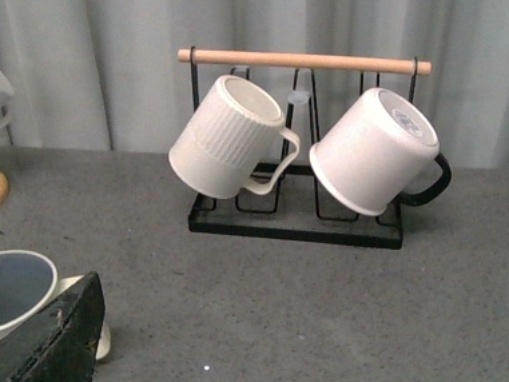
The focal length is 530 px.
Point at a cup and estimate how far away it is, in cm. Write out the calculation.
Pixel: (233, 130)
Opposite edges: (204, 194), (270, 97)
Apparent size = √((270 - 204)² + (194 - 97)²) = 117 px
Real size ≈ 11.4 cm
Depth = focal length · real size / apparent size = 530 · 11.4 / 117 = 51.6 cm
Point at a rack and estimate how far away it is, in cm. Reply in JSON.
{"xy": [301, 213], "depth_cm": 59.2}
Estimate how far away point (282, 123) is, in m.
0.504
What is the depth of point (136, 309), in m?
0.471
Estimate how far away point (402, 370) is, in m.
0.415
